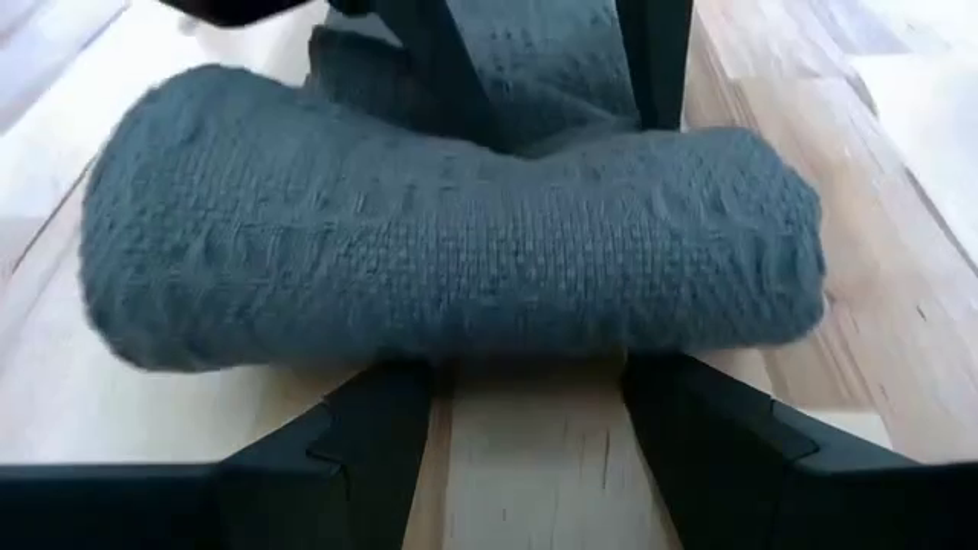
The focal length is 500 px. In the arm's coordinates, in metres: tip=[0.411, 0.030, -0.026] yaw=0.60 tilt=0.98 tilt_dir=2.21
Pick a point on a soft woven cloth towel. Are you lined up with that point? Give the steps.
Soft woven cloth towel: at (457, 262)
Spot straight below the gripper: (537, 361)
Gap right in the image ≈ -0.014 m
Gap up in the image ≈ 0.004 m
Image right, in the arm's axes = (cos(yaw), sin(yaw)) = (cos(0.60), sin(0.60)) = (0.825, 0.565)
Image up, in the arm's axes = (-sin(yaw), cos(yaw)) = (-0.565, 0.825)
Move = gap right × image right + gap up × image up = -0.014 × (0.825, 0.565) + 0.004 × (-0.565, 0.825) = (-0.014, -0.005) m
Goal = tip + move = (0.411, 0.030) + (-0.014, -0.005) = (0.397, 0.025) m
Length of the move = √((-0.014)² + (-0.005)²) = 0.015 m
Lined up (within 0.02 m)? 0.015 < 0.02, so yes
